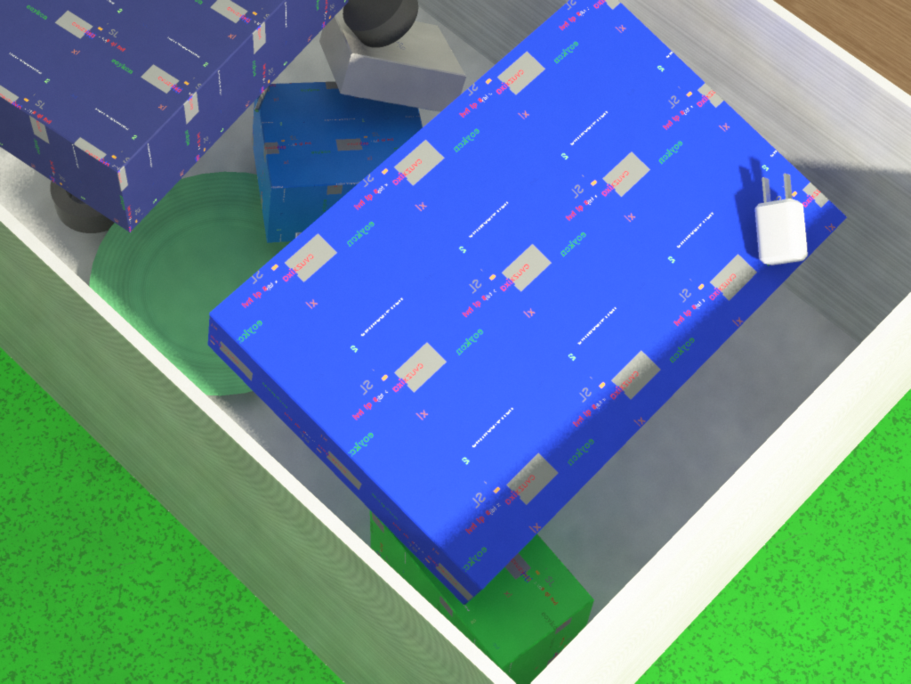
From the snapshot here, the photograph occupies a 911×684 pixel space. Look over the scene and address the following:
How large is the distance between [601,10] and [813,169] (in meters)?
0.16

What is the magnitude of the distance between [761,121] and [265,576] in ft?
1.32

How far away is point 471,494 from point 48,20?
0.36 metres

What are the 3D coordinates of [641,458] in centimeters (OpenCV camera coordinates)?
(11.6, 7.2, 100.9)

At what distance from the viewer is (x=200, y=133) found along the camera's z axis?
941 mm

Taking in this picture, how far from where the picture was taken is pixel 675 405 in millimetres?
1029

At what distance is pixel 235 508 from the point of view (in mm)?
853

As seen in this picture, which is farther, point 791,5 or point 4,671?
point 791,5

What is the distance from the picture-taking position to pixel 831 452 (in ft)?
3.10

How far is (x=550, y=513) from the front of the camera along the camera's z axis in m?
0.84

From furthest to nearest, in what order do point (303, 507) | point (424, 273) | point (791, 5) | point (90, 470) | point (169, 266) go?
point (791, 5)
point (169, 266)
point (90, 470)
point (424, 273)
point (303, 507)

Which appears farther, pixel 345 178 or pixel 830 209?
pixel 345 178

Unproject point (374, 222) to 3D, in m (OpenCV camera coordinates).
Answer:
(-0.044, -0.065, 0.876)

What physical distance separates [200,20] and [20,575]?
34.3 centimetres

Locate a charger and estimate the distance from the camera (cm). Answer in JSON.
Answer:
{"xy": [780, 227], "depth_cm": 88.7}

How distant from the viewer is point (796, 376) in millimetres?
1042

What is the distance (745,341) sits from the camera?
1.05m

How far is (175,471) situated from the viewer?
90.0 cm
